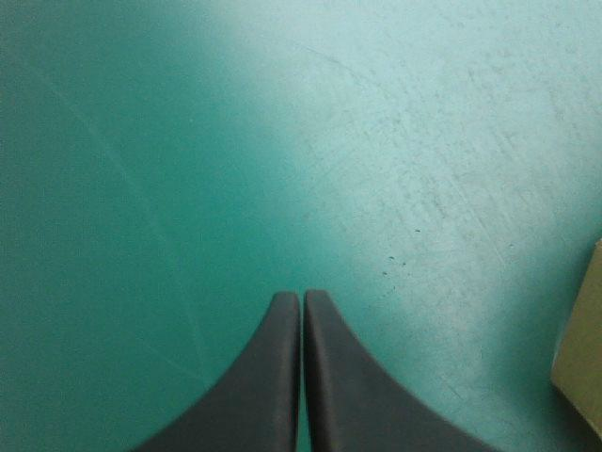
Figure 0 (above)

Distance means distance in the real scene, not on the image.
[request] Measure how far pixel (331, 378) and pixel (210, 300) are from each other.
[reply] 32.0 cm
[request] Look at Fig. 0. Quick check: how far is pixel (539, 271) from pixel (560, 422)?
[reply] 10.4 cm
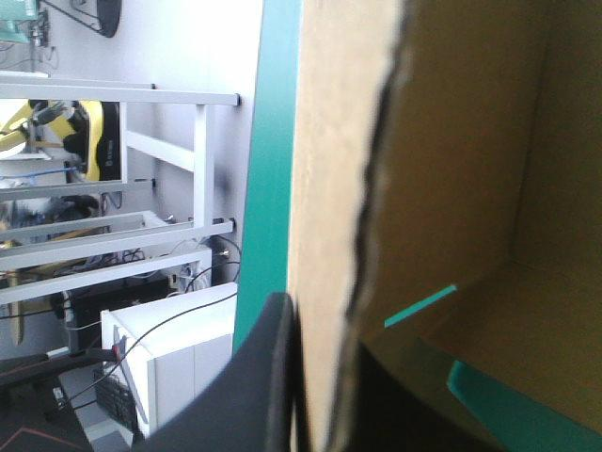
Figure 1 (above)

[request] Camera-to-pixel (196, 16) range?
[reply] 229.7 cm
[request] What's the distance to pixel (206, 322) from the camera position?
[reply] 170.6 cm
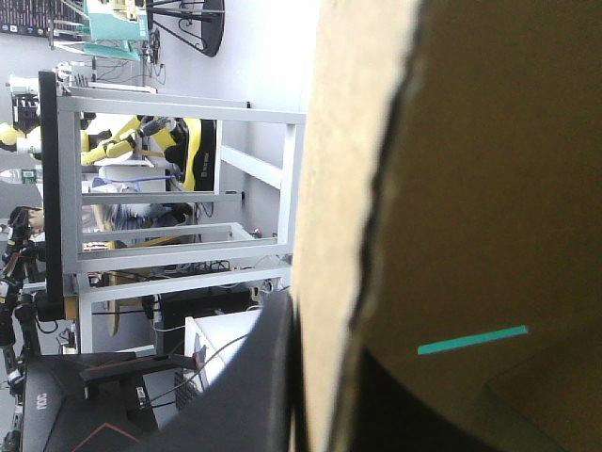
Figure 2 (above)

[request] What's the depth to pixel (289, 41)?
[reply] 236.4 cm
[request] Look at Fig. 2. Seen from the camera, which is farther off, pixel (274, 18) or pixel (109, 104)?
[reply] pixel (274, 18)
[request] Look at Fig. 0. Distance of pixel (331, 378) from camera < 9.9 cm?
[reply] yes
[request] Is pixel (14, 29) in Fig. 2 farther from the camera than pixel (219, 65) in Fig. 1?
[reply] yes
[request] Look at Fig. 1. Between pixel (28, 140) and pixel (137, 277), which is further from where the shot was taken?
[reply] pixel (28, 140)
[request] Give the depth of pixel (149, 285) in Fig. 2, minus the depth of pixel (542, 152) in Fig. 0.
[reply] 154.6 cm
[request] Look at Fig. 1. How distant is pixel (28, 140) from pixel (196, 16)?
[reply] 177.4 cm
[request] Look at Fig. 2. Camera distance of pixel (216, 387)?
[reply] 7.5 cm
